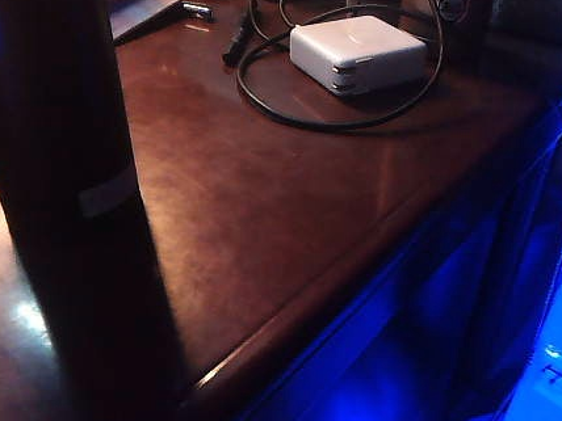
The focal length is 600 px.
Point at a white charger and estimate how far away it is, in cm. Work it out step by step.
Position in the image: (353, 55)
Opposite edges: (296, 64), (424, 45)
Size in pixels = sqrt((424 - 296)^2 + (64 - 45)^2) = 129 px
Actual size ≈ 9.7 cm
Depth = focal length * actual size / size in pixels = 600 * 9.7 / 129 = 45.1 cm
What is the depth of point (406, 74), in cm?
44.0
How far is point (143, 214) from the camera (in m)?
0.31
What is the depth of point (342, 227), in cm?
30.4
